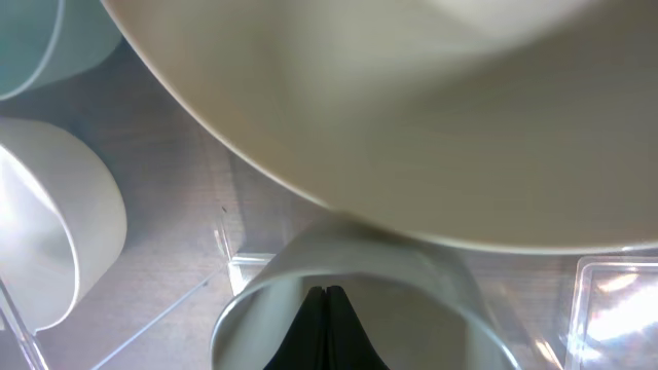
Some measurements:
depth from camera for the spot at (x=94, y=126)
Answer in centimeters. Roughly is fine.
18 centimeters
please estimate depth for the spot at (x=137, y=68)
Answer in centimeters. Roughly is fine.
17 centimeters
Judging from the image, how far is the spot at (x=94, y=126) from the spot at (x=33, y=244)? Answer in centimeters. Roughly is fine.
10 centimeters
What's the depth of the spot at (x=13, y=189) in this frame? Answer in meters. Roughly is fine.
0.21 meters
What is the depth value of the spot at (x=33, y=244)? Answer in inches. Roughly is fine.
9 inches
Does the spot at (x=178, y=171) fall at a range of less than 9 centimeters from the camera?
no
